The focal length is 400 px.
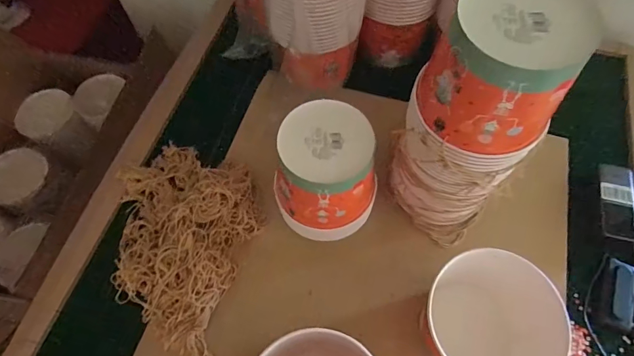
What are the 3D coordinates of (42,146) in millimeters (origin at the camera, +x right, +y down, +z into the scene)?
(-773, -90, 1133)

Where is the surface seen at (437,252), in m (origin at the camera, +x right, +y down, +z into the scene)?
(0.195, 0.121, 0.642)

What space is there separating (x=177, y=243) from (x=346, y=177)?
11.08 inches

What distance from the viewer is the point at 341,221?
0.592 m

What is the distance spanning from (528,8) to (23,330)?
0.774 m

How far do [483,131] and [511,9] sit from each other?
0.403 ft

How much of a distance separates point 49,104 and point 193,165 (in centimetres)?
73.1

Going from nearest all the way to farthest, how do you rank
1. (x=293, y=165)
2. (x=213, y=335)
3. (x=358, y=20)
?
(x=293, y=165), (x=213, y=335), (x=358, y=20)

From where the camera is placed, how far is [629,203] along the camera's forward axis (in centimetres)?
63.3

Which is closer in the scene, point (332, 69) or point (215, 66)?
point (332, 69)

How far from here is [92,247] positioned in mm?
653

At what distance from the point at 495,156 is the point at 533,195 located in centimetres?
37.4

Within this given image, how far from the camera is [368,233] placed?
0.665 meters

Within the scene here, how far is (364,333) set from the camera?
60.6 cm

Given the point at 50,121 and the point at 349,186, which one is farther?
the point at 50,121

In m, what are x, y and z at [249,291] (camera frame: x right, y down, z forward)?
(-0.105, 0.176, 0.624)

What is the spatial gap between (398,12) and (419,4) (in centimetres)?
3.6

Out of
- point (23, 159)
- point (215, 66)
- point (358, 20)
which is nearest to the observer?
point (358, 20)

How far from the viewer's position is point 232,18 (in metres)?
0.826

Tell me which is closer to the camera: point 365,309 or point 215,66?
point 365,309

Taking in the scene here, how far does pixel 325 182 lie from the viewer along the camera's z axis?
0.507 meters

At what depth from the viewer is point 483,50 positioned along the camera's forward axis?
0.358 meters

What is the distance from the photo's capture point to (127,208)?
0.701m
